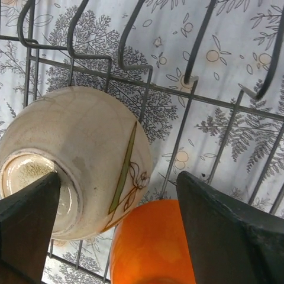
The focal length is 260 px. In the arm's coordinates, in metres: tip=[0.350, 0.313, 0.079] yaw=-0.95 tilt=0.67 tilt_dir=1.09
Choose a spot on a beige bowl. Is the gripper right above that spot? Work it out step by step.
Beige bowl: pixel (91, 142)
Going straight down, the gripper lands at: (123, 171)
Gap right in the image: about -0.017 m
Gap up in the image: about 0.019 m
Image right, in the arm's axes = (cos(yaw), sin(yaw)) = (cos(-0.95), sin(-0.95)) = (0.582, -0.813)
Image up, in the arm's axes = (-sin(yaw), cos(yaw)) = (0.813, 0.582)
Move = gap right * image right + gap up * image up = -0.017 * (0.582, -0.813) + 0.019 * (0.813, 0.582) = (0.006, 0.025) m
New position = tip + move = (0.350, 0.313) + (0.006, 0.025) = (0.356, 0.338) m
Distance to move = sqrt(0.006^2 + 0.025^2) = 0.026 m
Lined up (within 0.02 m)? 0.026 >= 0.02, so no
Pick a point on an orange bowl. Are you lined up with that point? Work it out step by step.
Orange bowl: pixel (153, 242)
Going straight down, the gripper lands at: (123, 171)
Gap right in the image: about 0.018 m
Gap up in the image: about -0.057 m
Image right, in the arm's axes = (cos(yaw), sin(yaw)) = (cos(-0.95), sin(-0.95)) = (0.582, -0.813)
Image up, in the arm's axes = (-sin(yaw), cos(yaw)) = (0.813, 0.582)
Move = gap right * image right + gap up * image up = 0.018 * (0.582, -0.813) + (-0.057) * (0.813, 0.582) = (-0.036, -0.048) m
New position = tip + move = (0.350, 0.313) + (-0.036, -0.048) = (0.314, 0.265) m
Distance to move = sqrt((-0.036)^2 + (-0.048)^2) = 0.060 m
Lined up (within 0.02 m)? 0.060 >= 0.02, so no
